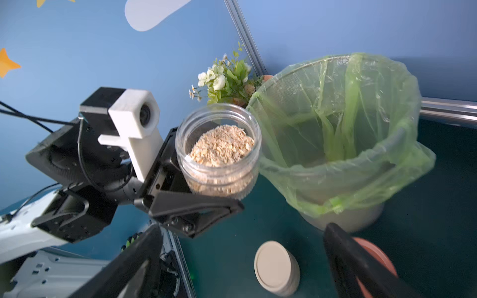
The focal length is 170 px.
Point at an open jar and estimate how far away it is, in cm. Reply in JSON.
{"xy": [219, 178], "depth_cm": 14.0}
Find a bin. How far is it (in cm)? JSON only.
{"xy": [374, 160], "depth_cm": 18.1}
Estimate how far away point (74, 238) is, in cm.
22.0
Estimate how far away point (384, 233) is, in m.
0.347
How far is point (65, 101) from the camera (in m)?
0.483
